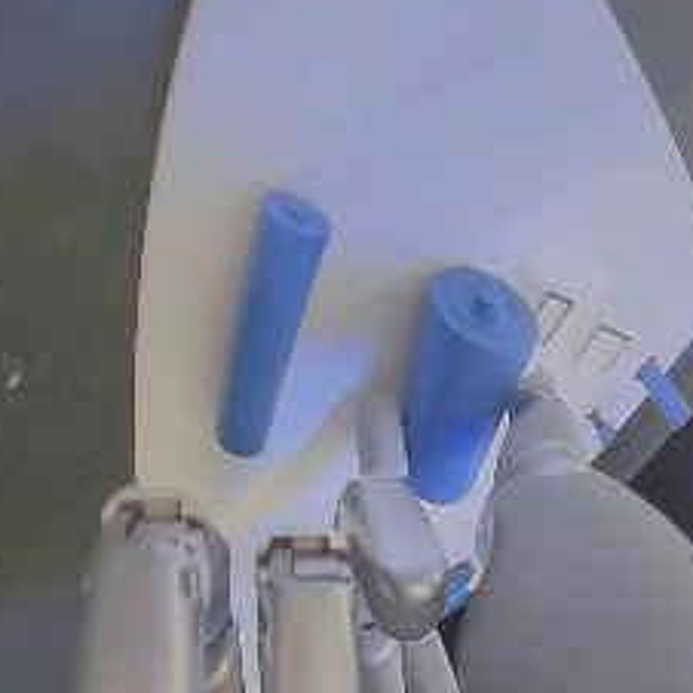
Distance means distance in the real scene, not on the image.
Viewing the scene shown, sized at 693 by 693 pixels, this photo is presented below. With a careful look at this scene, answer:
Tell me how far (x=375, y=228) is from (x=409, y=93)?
2.7 centimetres

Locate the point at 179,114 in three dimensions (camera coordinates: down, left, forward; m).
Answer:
(-0.033, 0.031, 0.072)

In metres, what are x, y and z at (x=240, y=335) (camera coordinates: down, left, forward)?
(-0.002, 0.022, 0.090)

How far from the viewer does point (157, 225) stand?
8.1 cm

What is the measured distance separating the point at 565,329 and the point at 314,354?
9.3 centimetres

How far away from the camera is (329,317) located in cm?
11.2

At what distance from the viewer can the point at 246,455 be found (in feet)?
0.337

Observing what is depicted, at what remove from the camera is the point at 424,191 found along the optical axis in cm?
10.2

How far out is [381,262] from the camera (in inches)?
4.32

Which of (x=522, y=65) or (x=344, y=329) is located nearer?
(x=522, y=65)

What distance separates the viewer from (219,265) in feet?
0.298

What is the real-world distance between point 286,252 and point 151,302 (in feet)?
0.103

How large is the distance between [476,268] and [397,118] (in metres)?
0.051

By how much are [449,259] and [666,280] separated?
0.161 metres

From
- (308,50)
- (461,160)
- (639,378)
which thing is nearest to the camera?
(308,50)

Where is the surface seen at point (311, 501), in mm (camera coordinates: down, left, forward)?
(46, 15, 156)

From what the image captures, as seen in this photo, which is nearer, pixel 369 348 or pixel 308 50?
pixel 308 50

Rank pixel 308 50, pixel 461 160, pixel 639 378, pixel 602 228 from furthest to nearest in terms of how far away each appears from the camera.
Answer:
pixel 639 378, pixel 602 228, pixel 461 160, pixel 308 50

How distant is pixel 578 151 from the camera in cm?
11.3

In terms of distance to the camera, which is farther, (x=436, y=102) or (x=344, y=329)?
(x=344, y=329)

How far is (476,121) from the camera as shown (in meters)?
0.096

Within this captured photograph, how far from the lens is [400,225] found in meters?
0.105

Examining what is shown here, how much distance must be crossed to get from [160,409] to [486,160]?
0.311 ft
